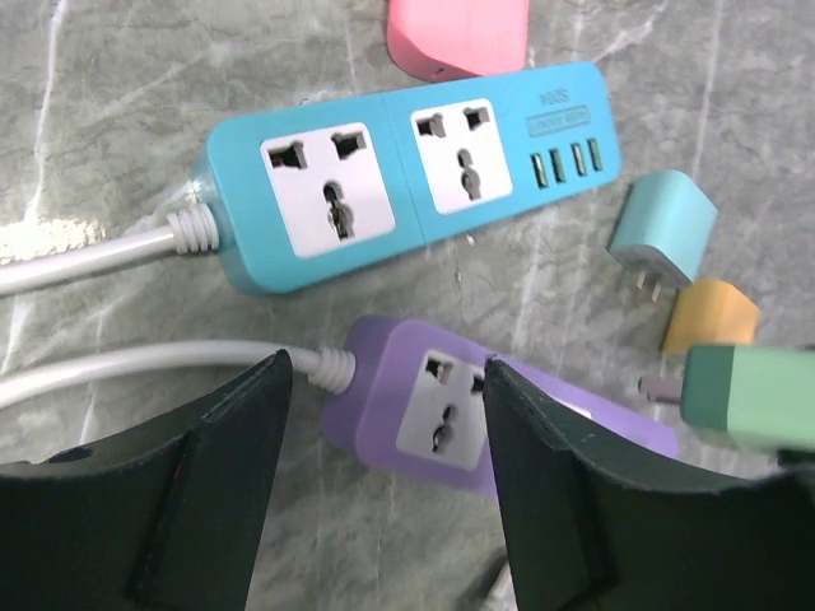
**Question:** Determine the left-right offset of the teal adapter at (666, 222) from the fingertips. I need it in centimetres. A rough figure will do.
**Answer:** Right by 12 centimetres

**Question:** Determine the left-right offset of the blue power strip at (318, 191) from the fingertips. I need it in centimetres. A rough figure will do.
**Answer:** Left by 2 centimetres

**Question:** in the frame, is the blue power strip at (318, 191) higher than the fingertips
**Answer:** Yes

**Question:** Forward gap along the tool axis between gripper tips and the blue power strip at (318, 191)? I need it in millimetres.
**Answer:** 35 millimetres

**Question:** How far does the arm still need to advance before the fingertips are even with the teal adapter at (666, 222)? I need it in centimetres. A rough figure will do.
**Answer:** 9 centimetres

